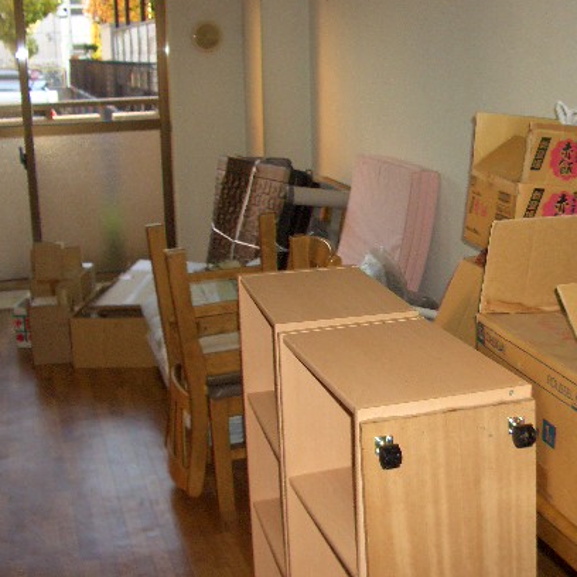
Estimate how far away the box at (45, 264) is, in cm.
443.3
